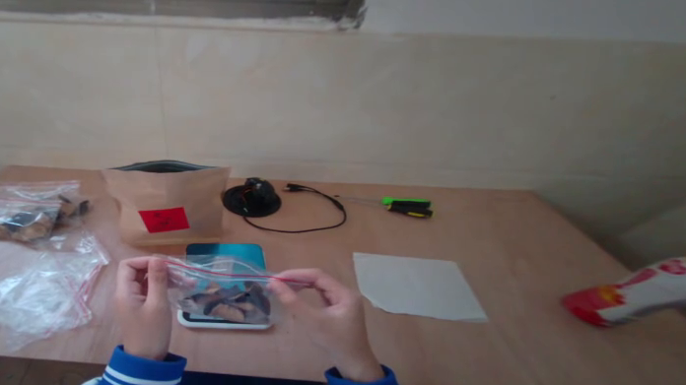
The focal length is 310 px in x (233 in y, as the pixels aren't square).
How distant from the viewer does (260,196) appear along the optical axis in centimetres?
63.9

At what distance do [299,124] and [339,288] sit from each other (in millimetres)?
452

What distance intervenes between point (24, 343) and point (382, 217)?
665 millimetres

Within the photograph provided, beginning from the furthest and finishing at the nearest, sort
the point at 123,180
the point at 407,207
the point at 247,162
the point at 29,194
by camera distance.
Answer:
the point at 407,207 → the point at 247,162 → the point at 29,194 → the point at 123,180

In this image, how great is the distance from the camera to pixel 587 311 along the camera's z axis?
602 millimetres

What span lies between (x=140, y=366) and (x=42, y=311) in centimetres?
26.4

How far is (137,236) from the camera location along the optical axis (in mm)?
430

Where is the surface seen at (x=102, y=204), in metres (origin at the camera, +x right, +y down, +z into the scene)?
(-0.466, 0.023, 0.521)

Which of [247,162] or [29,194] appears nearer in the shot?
[29,194]

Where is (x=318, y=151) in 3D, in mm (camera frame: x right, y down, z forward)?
(-51, -113, 698)

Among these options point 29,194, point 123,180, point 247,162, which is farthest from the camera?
point 247,162

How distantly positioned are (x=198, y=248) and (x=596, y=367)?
0.563m

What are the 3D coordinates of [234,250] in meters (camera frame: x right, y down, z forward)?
(-0.164, 0.126, 0.489)

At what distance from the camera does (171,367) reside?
8.82 inches

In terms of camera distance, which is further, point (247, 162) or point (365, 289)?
point (247, 162)

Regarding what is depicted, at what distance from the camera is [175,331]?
366mm

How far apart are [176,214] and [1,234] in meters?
0.339

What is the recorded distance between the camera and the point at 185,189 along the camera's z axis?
1.249 ft

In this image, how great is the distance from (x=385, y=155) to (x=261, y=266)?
40.7 cm

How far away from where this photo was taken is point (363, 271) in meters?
0.576

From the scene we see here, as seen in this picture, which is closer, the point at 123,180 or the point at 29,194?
the point at 123,180

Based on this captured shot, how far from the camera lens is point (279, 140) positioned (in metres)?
0.656

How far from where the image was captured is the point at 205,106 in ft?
1.845
